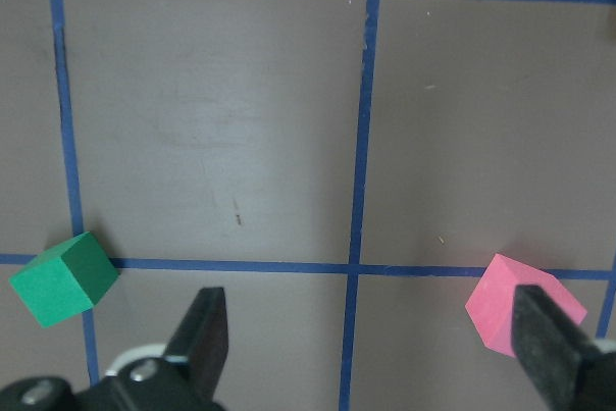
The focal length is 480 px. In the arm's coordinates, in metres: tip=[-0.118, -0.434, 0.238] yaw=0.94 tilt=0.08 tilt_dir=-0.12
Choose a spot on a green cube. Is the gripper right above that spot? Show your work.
Green cube: at (59, 285)
Where the gripper would land: (343, 147)
Gap right in the image ≈ -0.223 m
Gap up in the image ≈ -0.092 m
Image right, in the arm's axes = (cos(yaw), sin(yaw)) = (cos(0.94), sin(0.94)) = (0.590, 0.808)
Image up, in the arm's axes = (-sin(yaw), cos(yaw)) = (-0.808, 0.590)
Move = gap right × image right + gap up × image up = -0.223 × (0.590, 0.808) + (-0.092) × (-0.808, 0.590) = (-0.057, -0.234) m
New position = tip + move = (-0.118, -0.434) + (-0.057, -0.234) = (-0.175, -0.668) m
Distance to move = √((-0.057)² + (-0.234)²) = 0.241 m
Lined up (within 0.02 m)? 0.241 ≥ 0.02, so no
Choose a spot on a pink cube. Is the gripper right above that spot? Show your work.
Pink cube: at (488, 305)
Where the gripper would land: (343, 147)
Gap right in the image ≈ 0.118 m
Gap up in the image ≈ -0.132 m
Image right, in the arm's axes = (cos(yaw), sin(yaw)) = (cos(0.94), sin(0.94)) = (0.590, 0.808)
Image up, in the arm's axes = (-sin(yaw), cos(yaw)) = (-0.808, 0.590)
Move = gap right × image right + gap up × image up = 0.118 × (0.590, 0.808) + (-0.132) × (-0.808, 0.590) = (0.176, 0.017) m
New position = tip + move = (-0.118, -0.434) + (0.176, 0.017) = (0.058, -0.417) m
Distance to move = √(0.176² + 0.017²) = 0.177 m
Lined up (within 0.02 m)? 0.177 ≥ 0.02, so no
